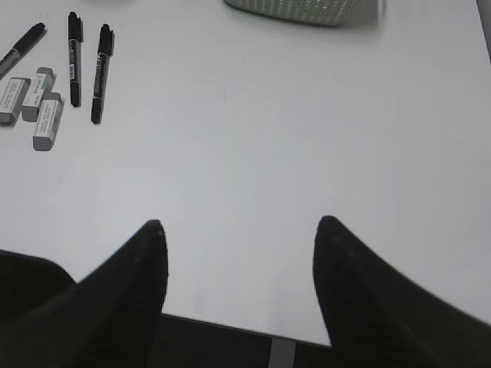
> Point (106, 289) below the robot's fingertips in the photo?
Yes
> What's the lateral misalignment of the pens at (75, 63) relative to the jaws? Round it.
Left 18 cm
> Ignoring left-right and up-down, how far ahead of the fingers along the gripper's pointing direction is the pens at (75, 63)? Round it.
33 cm
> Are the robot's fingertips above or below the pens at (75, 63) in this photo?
Below
